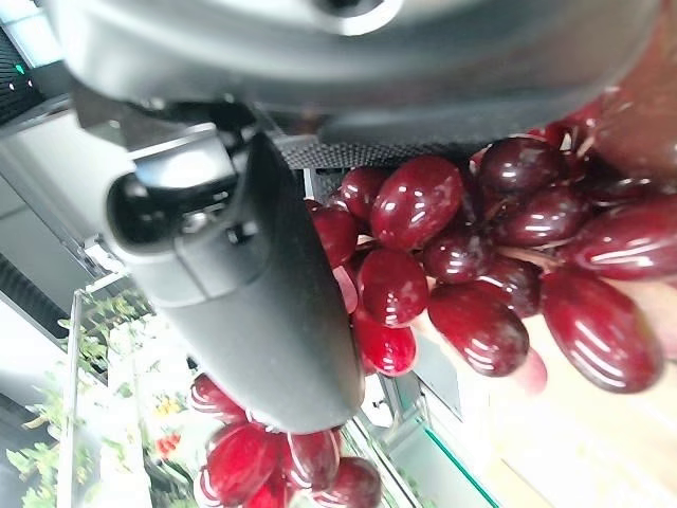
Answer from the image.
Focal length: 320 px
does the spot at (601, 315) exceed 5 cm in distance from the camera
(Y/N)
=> Y.
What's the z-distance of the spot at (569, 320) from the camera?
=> Approx. 8.2 cm.
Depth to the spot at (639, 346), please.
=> Approx. 7.4 cm.
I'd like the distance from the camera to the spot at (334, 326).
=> Approx. 7.5 cm.
